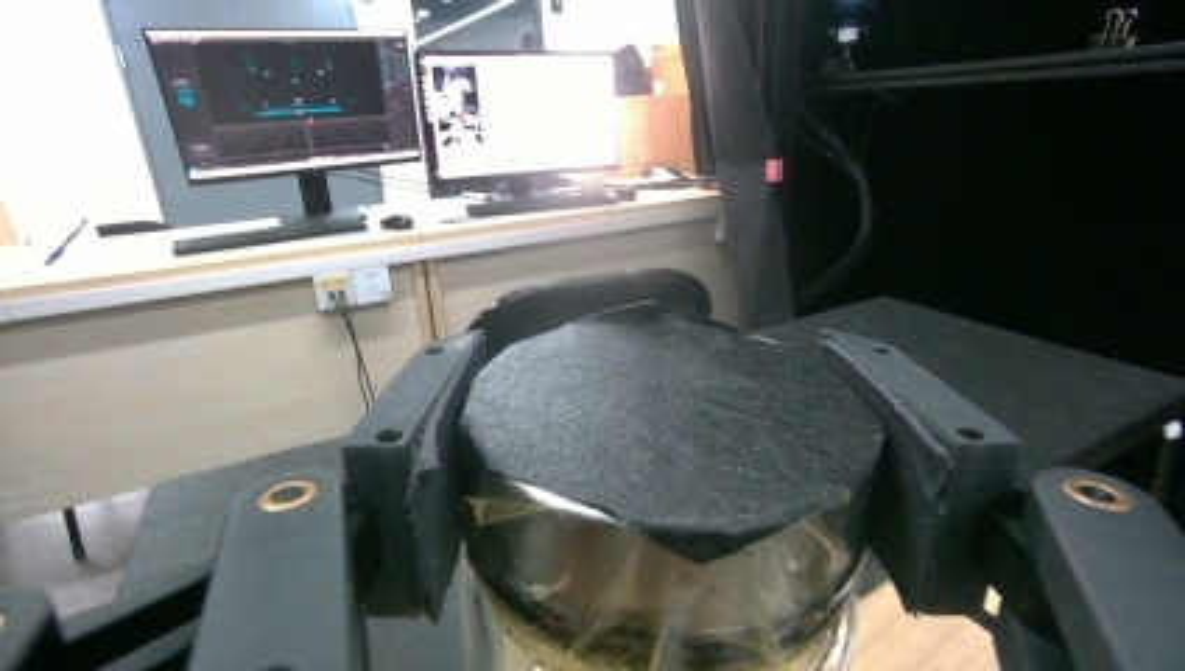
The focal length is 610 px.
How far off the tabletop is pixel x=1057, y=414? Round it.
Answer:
about 0.00 m
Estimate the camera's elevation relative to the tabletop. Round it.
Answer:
about 0.16 m
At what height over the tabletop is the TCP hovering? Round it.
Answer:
about 0.11 m
